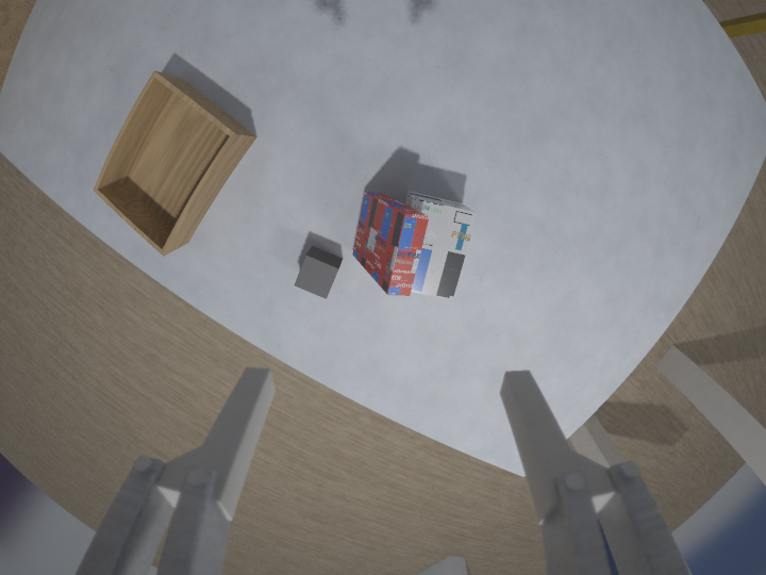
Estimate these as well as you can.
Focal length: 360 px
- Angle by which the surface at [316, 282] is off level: 0 deg
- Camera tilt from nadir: 21 deg
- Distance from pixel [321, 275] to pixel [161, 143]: 32.0 cm
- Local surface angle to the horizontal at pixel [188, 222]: 89 deg
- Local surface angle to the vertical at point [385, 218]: 21 deg
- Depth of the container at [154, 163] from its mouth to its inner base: 6.6 cm
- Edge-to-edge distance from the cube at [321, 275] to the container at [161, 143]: 15.8 cm
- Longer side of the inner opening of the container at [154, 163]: 18.1 cm
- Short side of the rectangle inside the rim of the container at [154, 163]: 14.8 cm
